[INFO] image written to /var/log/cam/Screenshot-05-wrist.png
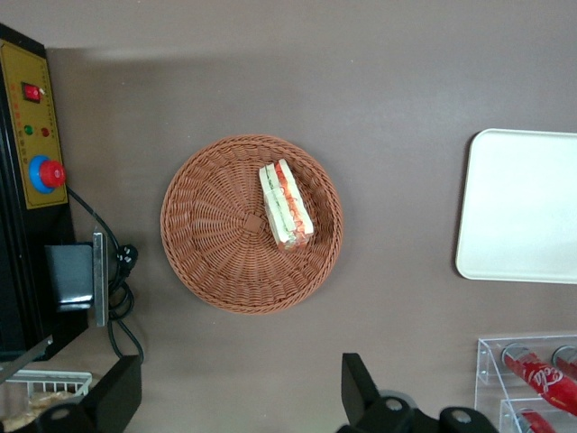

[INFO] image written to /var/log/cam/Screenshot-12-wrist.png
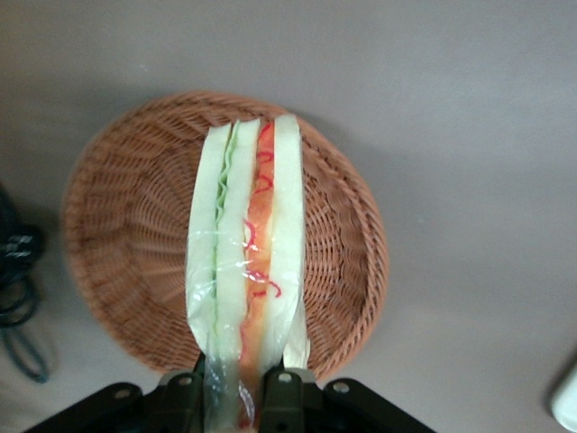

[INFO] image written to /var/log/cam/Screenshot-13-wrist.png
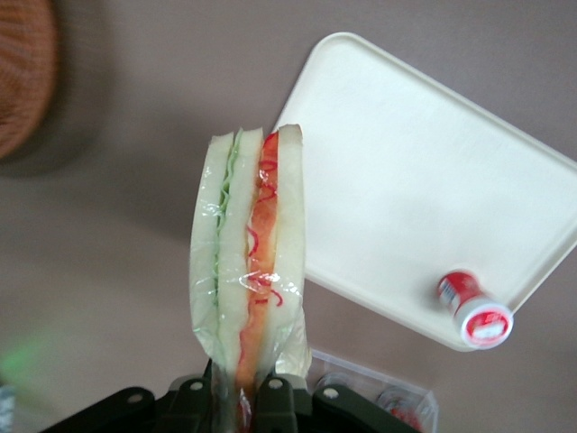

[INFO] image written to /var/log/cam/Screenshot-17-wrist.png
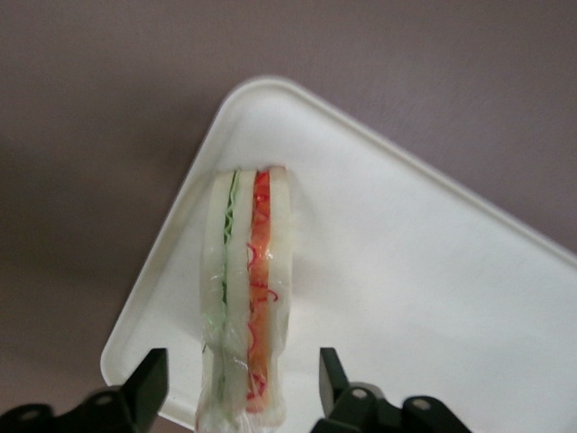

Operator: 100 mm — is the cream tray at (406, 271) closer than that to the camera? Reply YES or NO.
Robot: NO.
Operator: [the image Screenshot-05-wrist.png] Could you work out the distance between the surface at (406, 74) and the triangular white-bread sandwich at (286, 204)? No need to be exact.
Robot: 301 mm.
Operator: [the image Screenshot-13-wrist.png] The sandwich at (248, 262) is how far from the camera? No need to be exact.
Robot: 136 mm.
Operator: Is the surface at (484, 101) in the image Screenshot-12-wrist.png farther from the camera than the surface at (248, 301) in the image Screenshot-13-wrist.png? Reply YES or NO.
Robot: YES.
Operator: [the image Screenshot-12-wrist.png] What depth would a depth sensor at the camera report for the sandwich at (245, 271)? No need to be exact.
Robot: 127 mm.
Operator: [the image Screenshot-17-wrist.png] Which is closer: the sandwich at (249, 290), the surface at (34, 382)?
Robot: The sandwich at (249, 290).
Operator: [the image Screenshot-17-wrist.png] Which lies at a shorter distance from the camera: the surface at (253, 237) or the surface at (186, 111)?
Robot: The surface at (253, 237).
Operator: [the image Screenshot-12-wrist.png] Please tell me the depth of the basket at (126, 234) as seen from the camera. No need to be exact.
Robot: 349 mm.
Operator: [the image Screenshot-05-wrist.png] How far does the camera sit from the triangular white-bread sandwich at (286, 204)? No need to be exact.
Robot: 510 mm.
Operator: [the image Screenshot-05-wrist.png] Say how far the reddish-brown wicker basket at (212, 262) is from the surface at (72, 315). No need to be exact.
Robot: 241 mm.
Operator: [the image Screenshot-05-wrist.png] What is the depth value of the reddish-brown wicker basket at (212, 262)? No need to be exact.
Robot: 602 mm.
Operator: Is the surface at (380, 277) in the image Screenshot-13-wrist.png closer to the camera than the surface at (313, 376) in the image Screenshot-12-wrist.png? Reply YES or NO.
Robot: NO.
